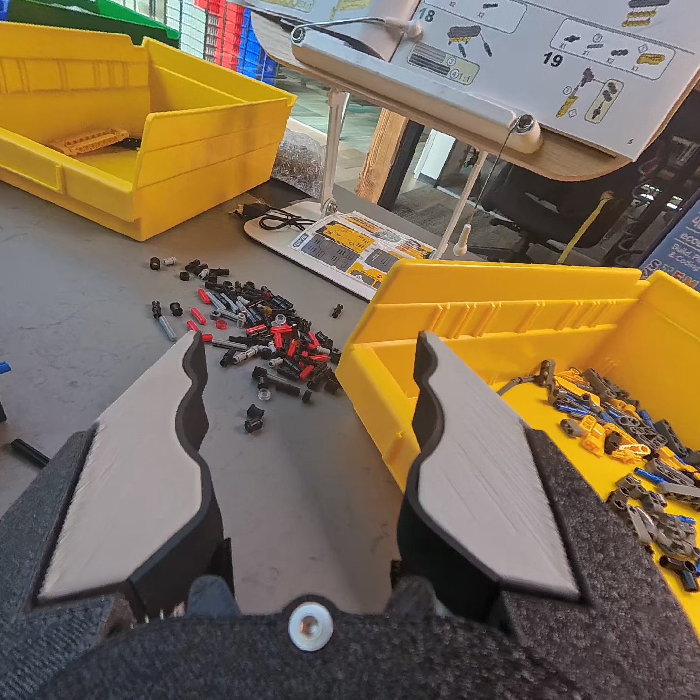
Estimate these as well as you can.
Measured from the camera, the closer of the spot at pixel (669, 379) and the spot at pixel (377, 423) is the spot at pixel (377, 423).
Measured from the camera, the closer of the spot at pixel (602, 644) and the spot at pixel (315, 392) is the spot at pixel (602, 644).
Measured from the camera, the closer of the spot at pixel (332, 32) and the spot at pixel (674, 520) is the spot at pixel (674, 520).
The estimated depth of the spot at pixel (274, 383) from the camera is 252 mm.
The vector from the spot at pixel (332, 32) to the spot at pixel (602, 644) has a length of 389 mm.
